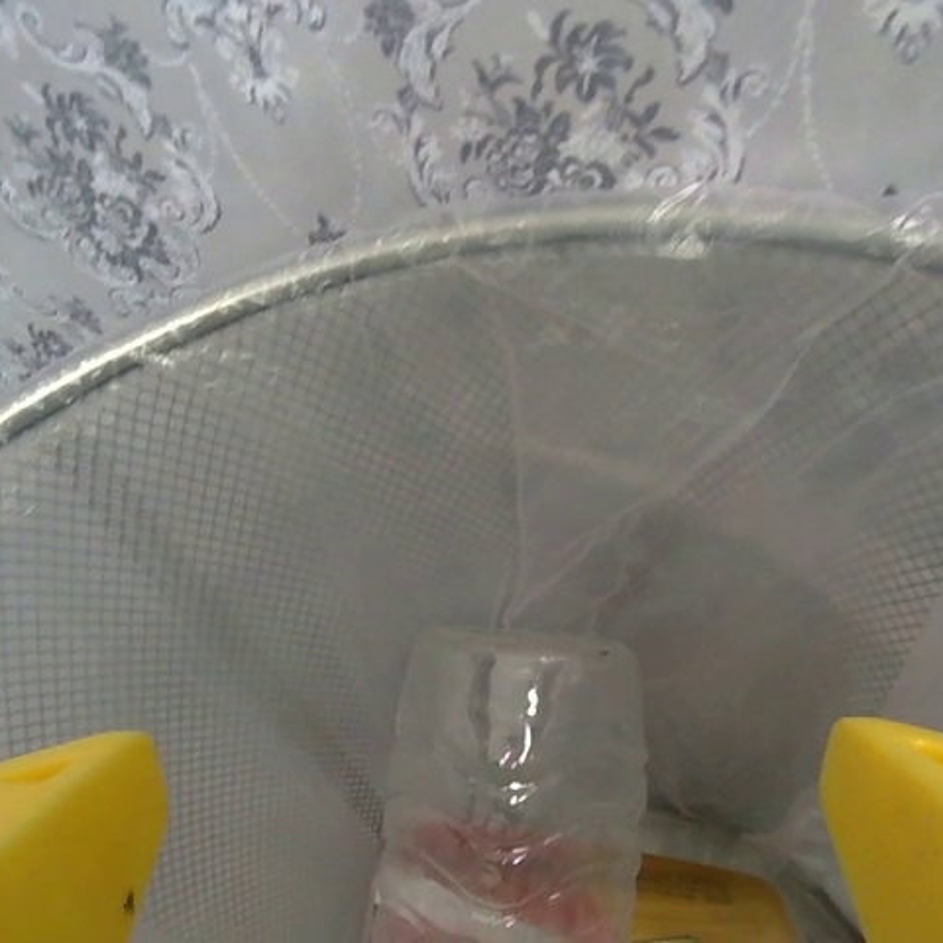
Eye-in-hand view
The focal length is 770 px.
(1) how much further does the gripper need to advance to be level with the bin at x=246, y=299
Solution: 8.6 centimetres.
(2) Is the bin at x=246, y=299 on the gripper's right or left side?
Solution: Left.
